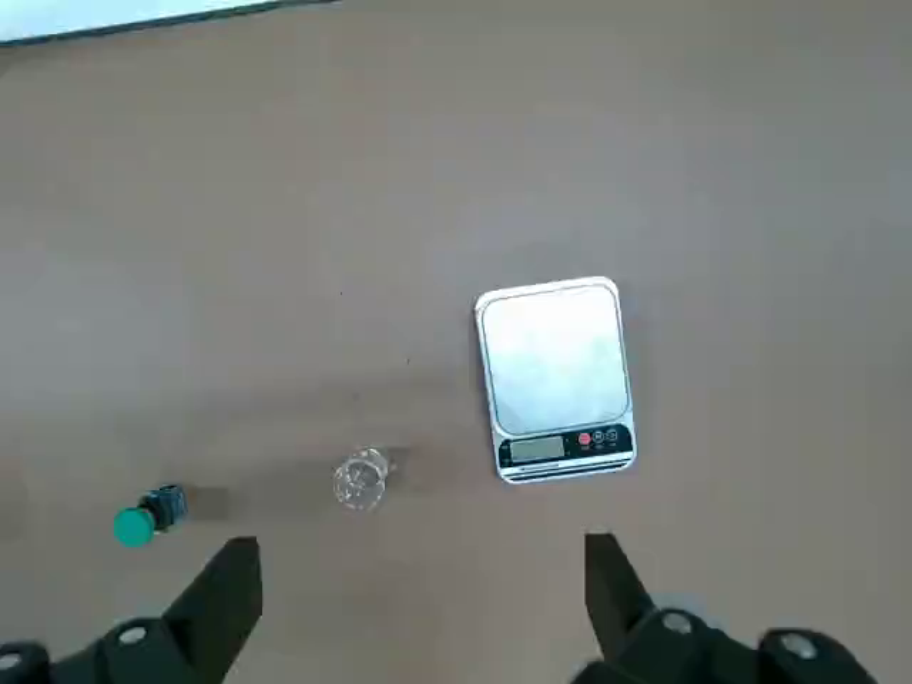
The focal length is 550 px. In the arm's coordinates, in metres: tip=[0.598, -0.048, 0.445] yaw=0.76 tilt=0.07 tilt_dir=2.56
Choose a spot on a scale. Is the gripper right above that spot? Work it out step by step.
Scale: pixel (552, 335)
Where the gripper would land: (458, 377)
Error right in the picture ≈ 0.095 m
Error up in the picture ≈ 0.045 m
Picture right, in the arm's axes = (cos(yaw), sin(yaw)) = (cos(0.76), sin(0.76)) = (0.725, 0.689)
Picture up, in the arm's axes = (-sin(yaw), cos(yaw)) = (-0.689, 0.725)
Move = error right × picture right + error up × picture up = 0.095 × (0.725, 0.689) + 0.045 × (-0.689, 0.725) = (0.038, 0.098) m
New position = tip + move = (0.598, -0.048) + (0.038, 0.098) = (0.636, 0.050) m
Distance to move = √(0.038² + 0.098²) = 0.105 m
Lined up (within 0.02 m)? 0.105 ≥ 0.02, so no
